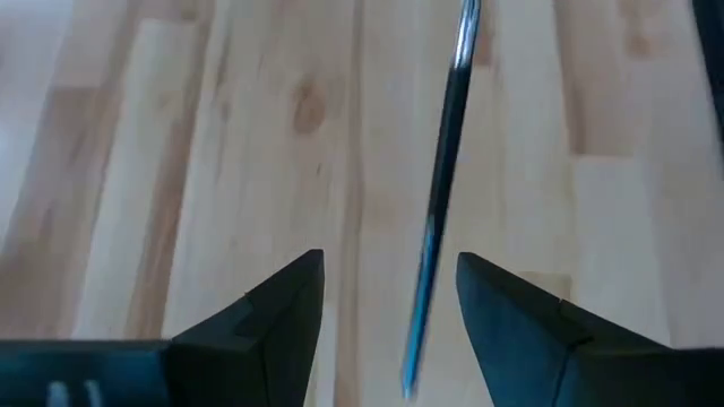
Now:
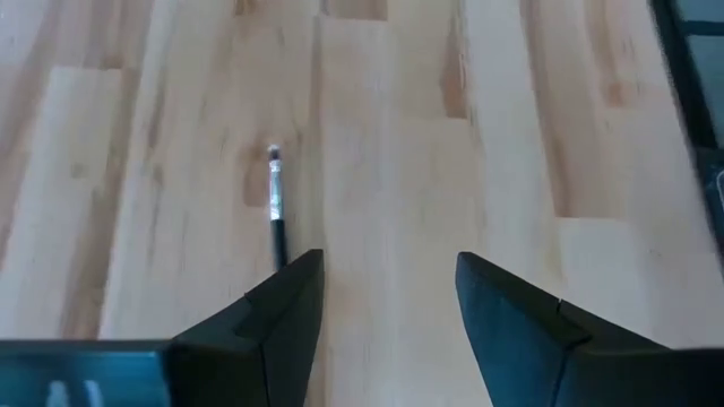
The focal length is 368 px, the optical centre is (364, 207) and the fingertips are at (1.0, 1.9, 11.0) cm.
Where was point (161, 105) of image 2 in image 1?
[227, 52]
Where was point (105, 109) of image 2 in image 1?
[183, 54]
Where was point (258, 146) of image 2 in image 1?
[307, 86]
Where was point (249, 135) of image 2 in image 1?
[300, 76]
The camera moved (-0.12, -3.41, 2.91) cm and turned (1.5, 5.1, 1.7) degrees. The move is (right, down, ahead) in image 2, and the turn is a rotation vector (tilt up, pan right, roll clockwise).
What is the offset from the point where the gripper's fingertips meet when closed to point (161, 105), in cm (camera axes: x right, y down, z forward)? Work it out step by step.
Same point in image 1: (227, 52)
Lens distortion: small
Corrected for the turn = (227, 52) rotated by (-1.5, -5.1, -1.7) degrees = (185, 62)
Shift in y = 62 − 105 = -43 px
Pixels from centre = 62 − 207 = -145 px
Depth = (focal length × move down − pixels from centre × move ahead) / shift = (368 × (-3.41) − (-145) × 2.91) / (-43) = (-1254.88 − (-421.95)) / (-43) = -832.93 / (-43) = 19.4 cm
Right of the camera ≈ -10.9 cm
Down from the camera ≈ -5.4 cm
From the fingertips = (right, down, depth) − fingertips = (-10.9, -5.4, 19.4) − (1.0, 1.9, 11.0) = (-11.9, -7.3, 8.4) cm
Between the fingers? no
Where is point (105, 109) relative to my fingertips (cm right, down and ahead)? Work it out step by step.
Same point in image 1: (183, 54)
Lens distortion: small
Corrected for the turn = (183, 54) rotated by (-1.5, -5.1, -1.7) degrees = (138, 64)
Shift in y = 64 − 109 = -45 px
Pixels from centre = 64 − 207 = -143 px
Depth = (focal length × move down − pixels from centre × move ahead) / shift = (368 × (-3.41) − (-143) × 2.91) / (-45) = (-1254.88 − (-416.13)) / (-45) = -838.75 / (-45) = 18.6 cm
Right of the camera ≈ -13.3 cm
Down from the camera ≈ -5.0 cm
From the fingertips = (right, down, depth) − fingertips = (-13.3, -5.0, 18.6) − (1.0, 1.9, 11.0) = (-14.3, -6.9, 7.6) cm
Between the fingers? no
